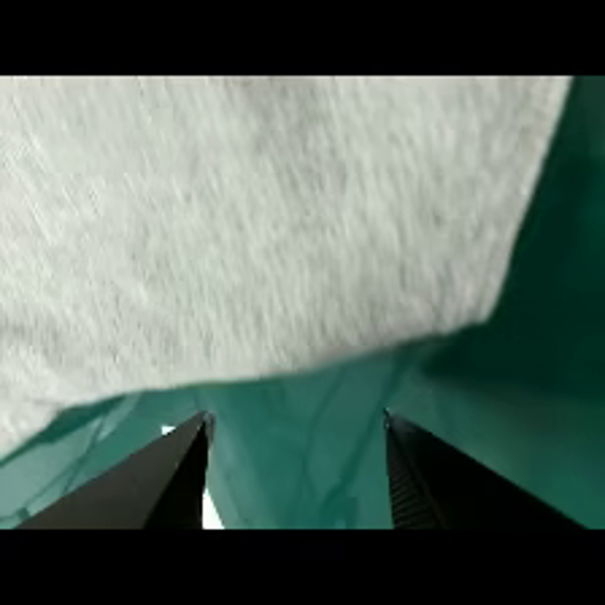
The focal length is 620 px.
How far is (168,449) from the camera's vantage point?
5.39 inches

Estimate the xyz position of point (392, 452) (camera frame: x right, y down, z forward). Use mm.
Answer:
(35, 31, 167)

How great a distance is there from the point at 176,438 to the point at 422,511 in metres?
0.059

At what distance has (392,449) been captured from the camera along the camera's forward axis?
167 millimetres

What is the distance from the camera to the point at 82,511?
0.349 feet

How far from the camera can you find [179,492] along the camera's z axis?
0.445 feet

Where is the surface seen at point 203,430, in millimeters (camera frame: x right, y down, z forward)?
(-15, 24, 154)

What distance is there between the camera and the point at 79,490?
0.115 metres

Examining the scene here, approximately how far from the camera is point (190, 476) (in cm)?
14.4

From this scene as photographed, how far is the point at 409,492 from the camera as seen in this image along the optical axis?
0.156 metres

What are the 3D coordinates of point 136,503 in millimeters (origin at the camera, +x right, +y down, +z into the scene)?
(-23, 30, 111)

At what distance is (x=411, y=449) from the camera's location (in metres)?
0.149

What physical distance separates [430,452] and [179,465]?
0.057 m

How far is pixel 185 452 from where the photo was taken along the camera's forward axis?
137 millimetres
